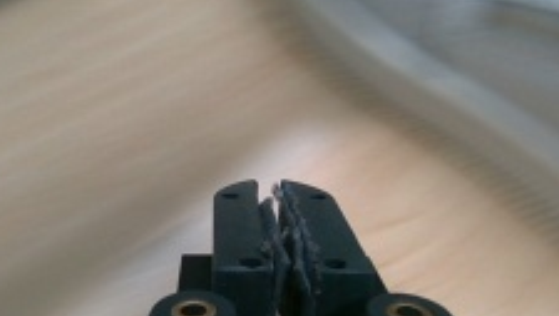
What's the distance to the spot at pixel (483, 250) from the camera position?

About 0.135 m.

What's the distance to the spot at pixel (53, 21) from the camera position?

About 0.149 m.

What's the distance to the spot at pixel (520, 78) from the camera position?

About 0.167 m.

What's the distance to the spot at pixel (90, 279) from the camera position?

About 0.114 m.

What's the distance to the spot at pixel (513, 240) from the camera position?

About 0.138 m.

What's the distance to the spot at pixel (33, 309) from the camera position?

About 0.108 m.

